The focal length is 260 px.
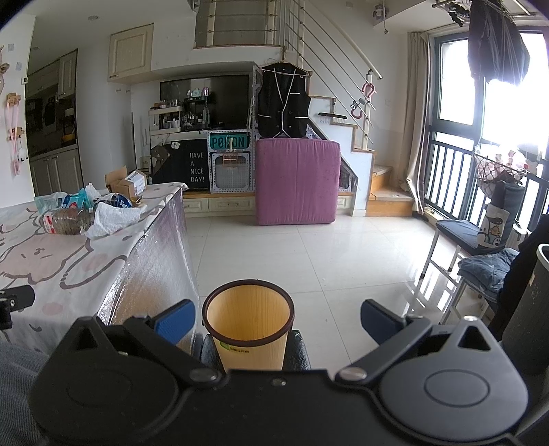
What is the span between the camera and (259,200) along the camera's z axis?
2.13 m

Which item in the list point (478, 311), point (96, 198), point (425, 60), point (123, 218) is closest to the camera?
point (123, 218)

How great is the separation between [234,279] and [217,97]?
6.088 ft

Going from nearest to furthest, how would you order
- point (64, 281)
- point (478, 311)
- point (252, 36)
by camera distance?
point (64, 281), point (478, 311), point (252, 36)

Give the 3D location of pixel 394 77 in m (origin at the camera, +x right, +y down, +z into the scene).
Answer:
(1.299, -1.830, 2.284)

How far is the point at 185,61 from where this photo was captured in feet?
5.50

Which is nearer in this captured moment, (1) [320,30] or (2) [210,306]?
(2) [210,306]

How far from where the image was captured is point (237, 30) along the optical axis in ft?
5.35

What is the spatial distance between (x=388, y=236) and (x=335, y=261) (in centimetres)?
73.0

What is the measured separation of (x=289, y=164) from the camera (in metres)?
2.05

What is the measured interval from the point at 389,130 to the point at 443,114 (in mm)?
712

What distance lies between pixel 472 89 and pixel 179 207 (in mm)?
2793

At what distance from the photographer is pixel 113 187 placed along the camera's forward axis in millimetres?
658

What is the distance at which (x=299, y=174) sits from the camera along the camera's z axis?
2.09 metres

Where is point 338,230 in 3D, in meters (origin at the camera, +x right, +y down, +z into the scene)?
(0.515, -0.063, 2.243)

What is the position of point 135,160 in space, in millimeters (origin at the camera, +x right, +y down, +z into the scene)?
(-1627, -859, 2431)

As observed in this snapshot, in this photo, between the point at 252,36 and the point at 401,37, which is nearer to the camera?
the point at 252,36

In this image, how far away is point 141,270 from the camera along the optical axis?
46.4 cm

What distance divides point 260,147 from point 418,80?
6.612 feet

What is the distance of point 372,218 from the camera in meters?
2.52

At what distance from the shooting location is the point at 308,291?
1490 millimetres

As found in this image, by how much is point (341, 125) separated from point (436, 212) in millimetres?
1419

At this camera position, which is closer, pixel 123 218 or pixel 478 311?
pixel 123 218
